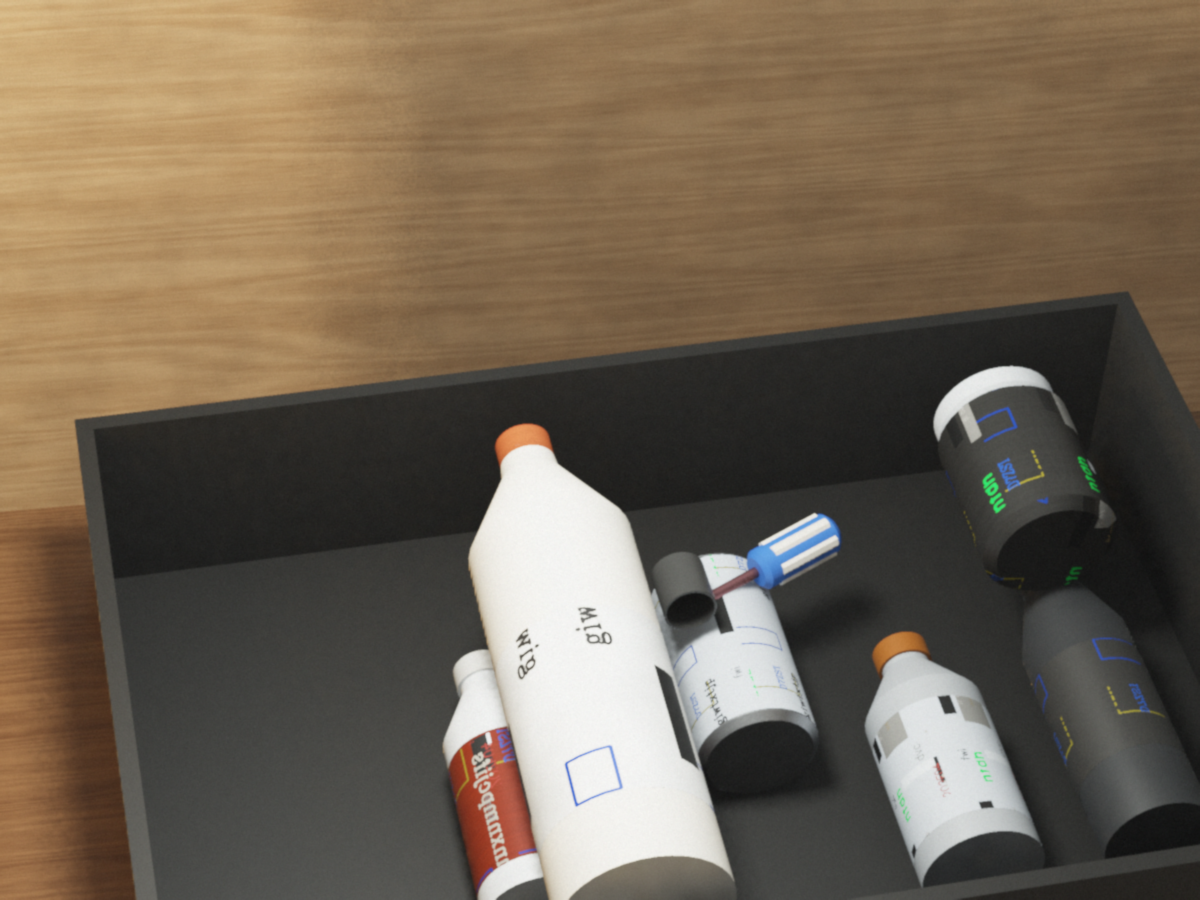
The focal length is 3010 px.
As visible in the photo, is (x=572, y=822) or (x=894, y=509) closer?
(x=572, y=822)

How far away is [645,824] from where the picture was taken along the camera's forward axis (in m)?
1.412

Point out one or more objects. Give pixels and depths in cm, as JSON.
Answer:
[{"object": "bottle", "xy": [1109, 723], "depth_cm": 156.7}]

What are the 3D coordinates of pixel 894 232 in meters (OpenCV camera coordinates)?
(0.209, -0.154, 2.133)

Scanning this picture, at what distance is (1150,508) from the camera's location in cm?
170.7

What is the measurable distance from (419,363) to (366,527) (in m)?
0.451

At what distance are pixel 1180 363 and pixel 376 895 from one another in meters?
0.956

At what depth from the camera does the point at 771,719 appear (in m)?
1.556

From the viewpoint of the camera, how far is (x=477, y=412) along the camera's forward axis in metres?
1.669

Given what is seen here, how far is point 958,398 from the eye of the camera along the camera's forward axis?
1.663 m

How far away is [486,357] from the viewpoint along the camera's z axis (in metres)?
2.157

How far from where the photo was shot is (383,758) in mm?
1610

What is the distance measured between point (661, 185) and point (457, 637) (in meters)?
0.504

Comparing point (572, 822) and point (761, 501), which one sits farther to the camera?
point (761, 501)

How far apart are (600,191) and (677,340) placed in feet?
0.512

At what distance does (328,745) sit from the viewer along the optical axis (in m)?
1.615

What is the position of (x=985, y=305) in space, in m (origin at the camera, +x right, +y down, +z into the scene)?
(0.281, -0.105, 2.196)
